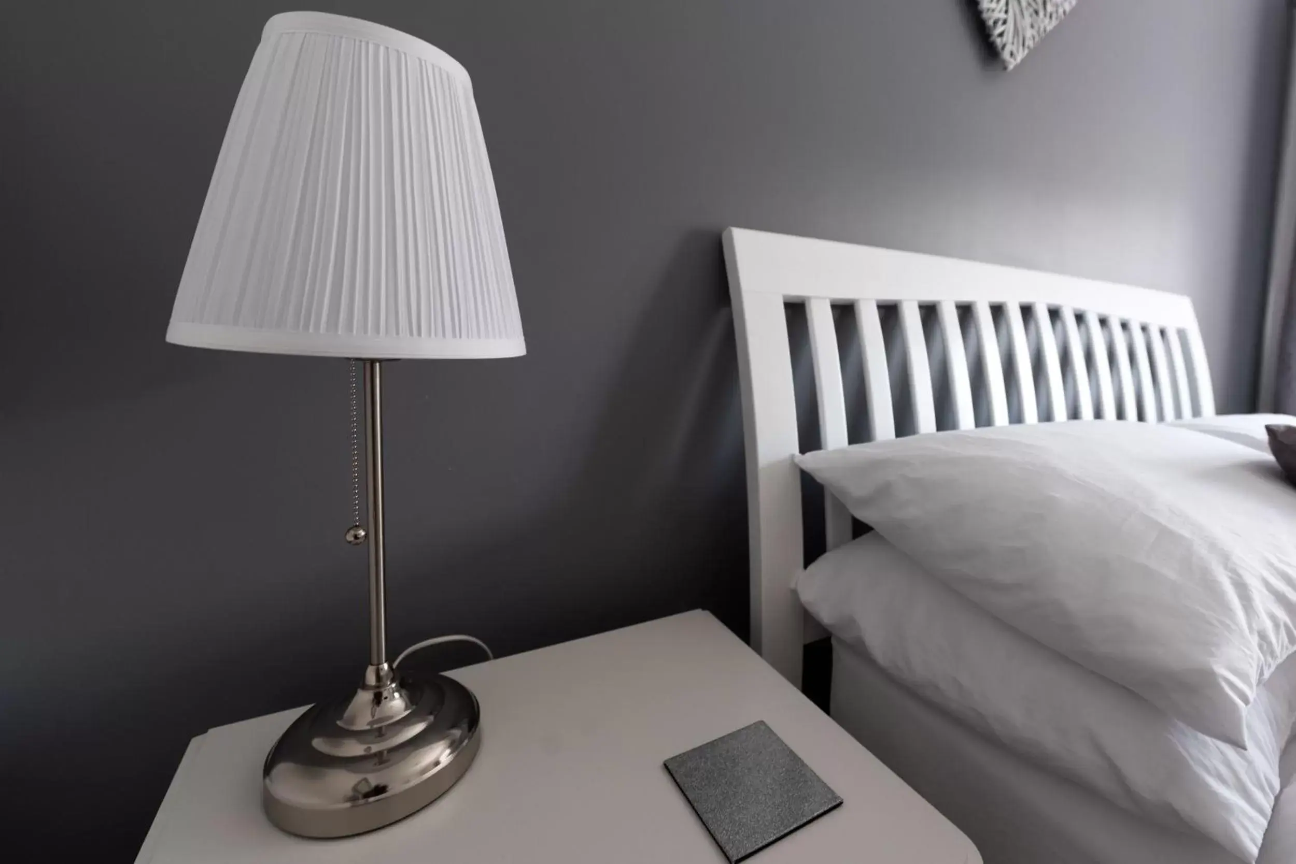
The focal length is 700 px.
Tell me how far it is between the lamp stem at column 375, row 513 and the table lamp at column 367, row 290. Answer in millimeters.
195 millimetres
whats closer to the camera point column 319, row 413 or the headboard post at column 768, row 471
point column 319, row 413
What's the straight distance from the headboard post at column 768, row 471 over to the headboard slat at column 830, row 408 (millimeters)?
122 millimetres
Who's farther from the camera here, the lamp stem or the table lamp?
the lamp stem
How far into the scene is the headboard slat at column 830, row 408, counting from the camera (millimeters)?
862 millimetres
How far does point column 963, row 682 lie from the point of view of this shot (millimeters)?
645 millimetres
